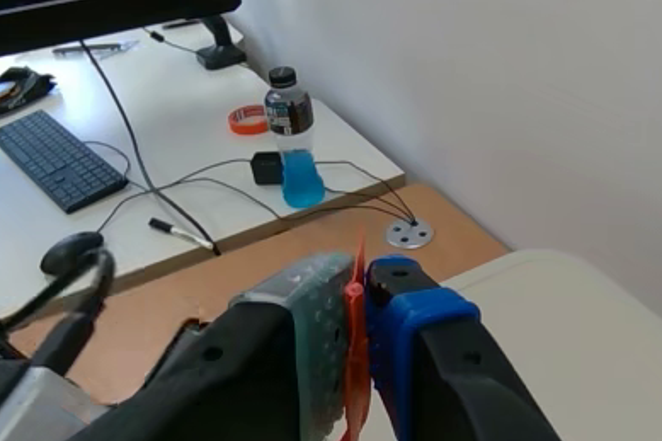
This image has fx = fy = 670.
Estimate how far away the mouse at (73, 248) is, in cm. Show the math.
Real size ≈ 9.3 cm
Opposite edges: (44, 271), (96, 232)
Apparent size = √((96 - 44)² + (271 - 232)²) = 65 px
Depth = focal length × real size / apparent size = 670 × 9.3 / 65 = 95.9 cm
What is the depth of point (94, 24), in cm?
123.3
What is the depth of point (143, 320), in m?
0.899
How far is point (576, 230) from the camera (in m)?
0.841
